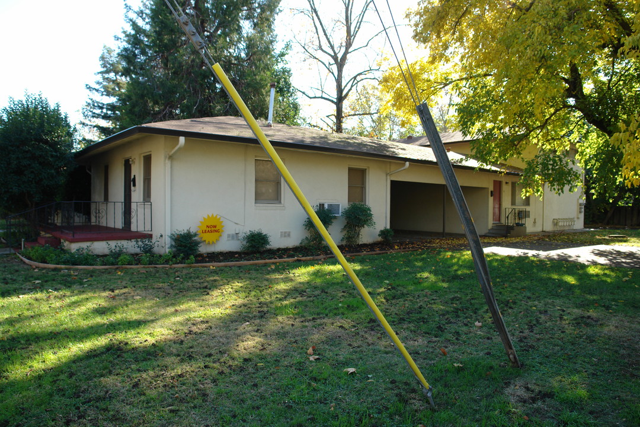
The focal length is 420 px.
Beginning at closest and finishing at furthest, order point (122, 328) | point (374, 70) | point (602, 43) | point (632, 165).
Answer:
point (122, 328), point (632, 165), point (602, 43), point (374, 70)

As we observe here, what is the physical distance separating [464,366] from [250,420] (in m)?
2.06

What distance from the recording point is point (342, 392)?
3.35 metres

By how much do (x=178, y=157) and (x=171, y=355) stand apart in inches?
256

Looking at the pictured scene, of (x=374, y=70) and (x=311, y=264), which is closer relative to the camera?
(x=311, y=264)

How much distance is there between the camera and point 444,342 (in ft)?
14.8

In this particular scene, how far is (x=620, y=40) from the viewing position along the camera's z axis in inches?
355

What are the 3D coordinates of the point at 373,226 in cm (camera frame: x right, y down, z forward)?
(168, 42, 1321)

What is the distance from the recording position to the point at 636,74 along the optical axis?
1024cm

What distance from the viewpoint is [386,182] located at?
1376 centimetres

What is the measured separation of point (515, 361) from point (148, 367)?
3.33 meters

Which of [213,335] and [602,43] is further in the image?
[602,43]

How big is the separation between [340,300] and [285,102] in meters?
23.5

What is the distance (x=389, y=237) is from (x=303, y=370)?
31.8 ft

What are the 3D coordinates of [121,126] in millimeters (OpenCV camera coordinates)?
(-11751, -5166, 24625)

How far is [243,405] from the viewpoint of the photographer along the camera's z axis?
3.10 metres

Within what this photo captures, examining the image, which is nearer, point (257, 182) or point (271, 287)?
point (271, 287)

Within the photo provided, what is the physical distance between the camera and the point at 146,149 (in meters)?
10.6

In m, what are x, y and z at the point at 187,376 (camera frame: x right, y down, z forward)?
(-1.13, 1.40, 3.57)

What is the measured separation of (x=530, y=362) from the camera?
13.1 ft

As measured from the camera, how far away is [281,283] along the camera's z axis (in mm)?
7355

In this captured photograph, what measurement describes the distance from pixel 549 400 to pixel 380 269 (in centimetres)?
555

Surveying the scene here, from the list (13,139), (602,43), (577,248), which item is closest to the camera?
(602,43)
